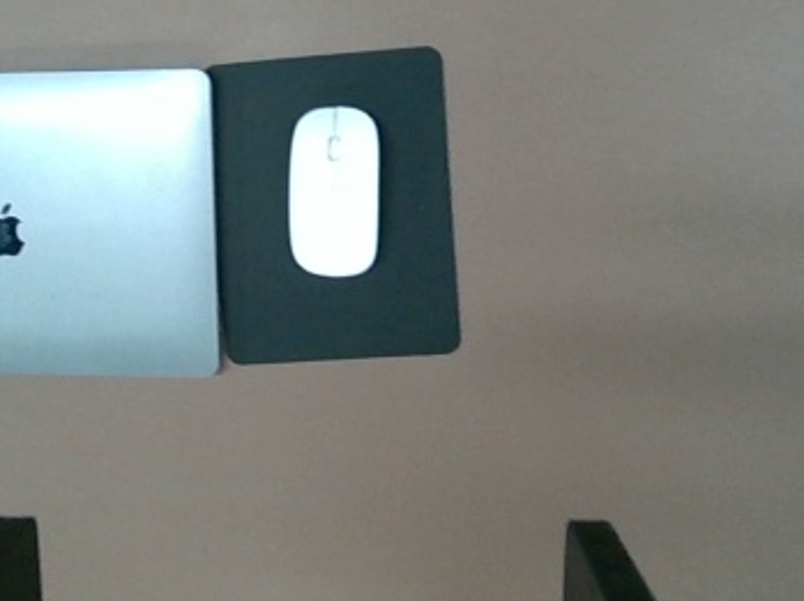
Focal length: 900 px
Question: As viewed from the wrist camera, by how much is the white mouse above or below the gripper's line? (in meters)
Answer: Moving 0.083 metres up aligns it.

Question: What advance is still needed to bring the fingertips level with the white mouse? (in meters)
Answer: Approx. 0.437 metres.

